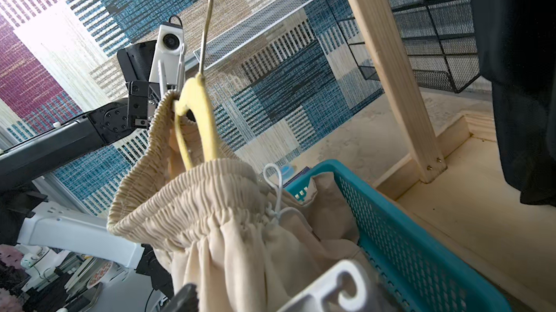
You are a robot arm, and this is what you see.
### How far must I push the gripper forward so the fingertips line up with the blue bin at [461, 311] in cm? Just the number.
9.6

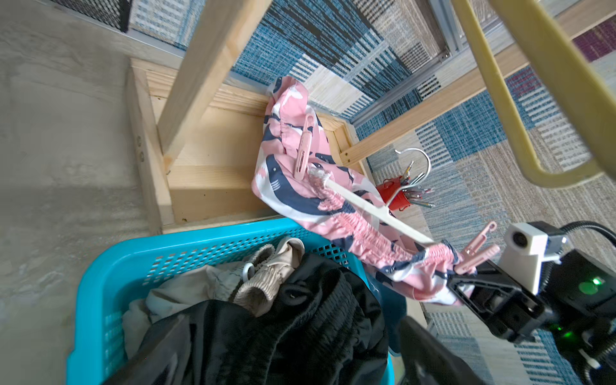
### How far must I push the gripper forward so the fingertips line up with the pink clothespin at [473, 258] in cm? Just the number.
16.7

